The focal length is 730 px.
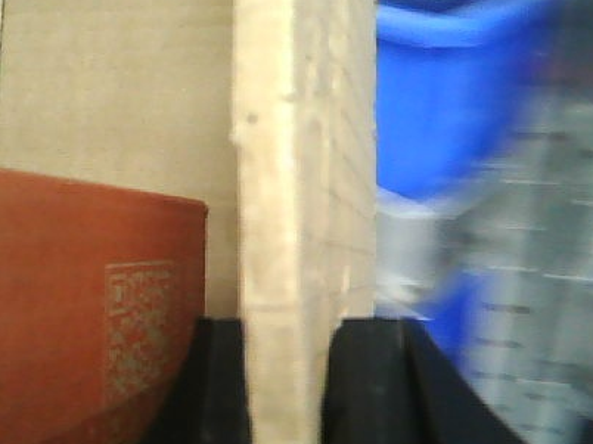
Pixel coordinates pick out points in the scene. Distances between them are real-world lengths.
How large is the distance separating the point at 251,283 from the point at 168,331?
0.107 meters

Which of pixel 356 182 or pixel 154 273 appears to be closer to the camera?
pixel 356 182

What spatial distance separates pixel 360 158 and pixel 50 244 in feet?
0.198

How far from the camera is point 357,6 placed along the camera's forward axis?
0.138m

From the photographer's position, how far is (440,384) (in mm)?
91

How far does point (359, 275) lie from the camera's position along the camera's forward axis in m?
0.146

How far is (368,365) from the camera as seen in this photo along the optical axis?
9.4 cm

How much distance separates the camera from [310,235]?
0.278 feet

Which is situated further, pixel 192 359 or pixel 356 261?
pixel 356 261

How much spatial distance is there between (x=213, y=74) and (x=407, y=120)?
0.815ft

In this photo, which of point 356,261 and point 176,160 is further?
point 176,160

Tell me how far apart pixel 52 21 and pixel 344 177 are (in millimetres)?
221

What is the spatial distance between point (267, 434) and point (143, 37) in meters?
0.238

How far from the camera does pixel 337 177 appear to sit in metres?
0.110

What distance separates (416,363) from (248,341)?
0.088 feet

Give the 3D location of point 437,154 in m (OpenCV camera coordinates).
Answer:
(0.100, -0.048, 0.513)

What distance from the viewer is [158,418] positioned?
88 millimetres

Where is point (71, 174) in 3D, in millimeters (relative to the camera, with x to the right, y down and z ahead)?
(-89, -19, 292)

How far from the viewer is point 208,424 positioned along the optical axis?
0.083 meters

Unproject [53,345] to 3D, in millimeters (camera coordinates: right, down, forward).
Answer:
(-39, 20, 121)

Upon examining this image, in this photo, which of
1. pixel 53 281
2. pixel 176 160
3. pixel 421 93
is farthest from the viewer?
pixel 421 93

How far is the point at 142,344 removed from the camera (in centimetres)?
15.8

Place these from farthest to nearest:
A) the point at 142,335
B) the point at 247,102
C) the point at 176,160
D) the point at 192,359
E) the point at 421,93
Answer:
the point at 421,93 → the point at 176,160 → the point at 142,335 → the point at 192,359 → the point at 247,102
